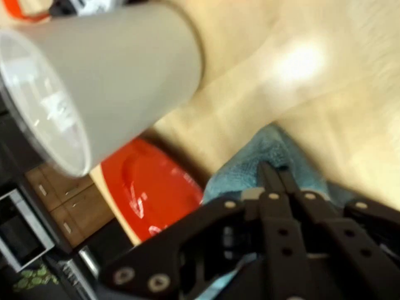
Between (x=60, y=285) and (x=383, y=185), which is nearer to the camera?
(x=383, y=185)

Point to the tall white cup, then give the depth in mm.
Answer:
(135,70), 199 mm

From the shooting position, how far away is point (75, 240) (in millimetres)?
2654

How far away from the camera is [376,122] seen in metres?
0.18

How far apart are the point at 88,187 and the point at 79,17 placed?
9.095 feet

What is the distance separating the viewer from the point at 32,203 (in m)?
2.57

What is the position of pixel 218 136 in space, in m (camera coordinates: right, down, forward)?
(0.018, -0.013, 0.289)

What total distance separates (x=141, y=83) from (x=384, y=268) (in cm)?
16.9

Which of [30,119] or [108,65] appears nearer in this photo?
[108,65]

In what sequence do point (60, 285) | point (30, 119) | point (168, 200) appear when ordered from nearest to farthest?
point (30, 119)
point (168, 200)
point (60, 285)

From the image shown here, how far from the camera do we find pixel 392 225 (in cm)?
10.4

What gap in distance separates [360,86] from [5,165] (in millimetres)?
2597

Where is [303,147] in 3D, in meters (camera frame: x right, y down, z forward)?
(0.080, -0.002, 0.229)

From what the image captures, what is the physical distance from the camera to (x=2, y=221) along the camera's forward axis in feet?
8.51

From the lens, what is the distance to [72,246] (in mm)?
2641

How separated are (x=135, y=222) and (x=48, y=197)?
94.62 inches

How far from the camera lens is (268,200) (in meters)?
0.12

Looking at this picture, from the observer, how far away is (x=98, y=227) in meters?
2.78
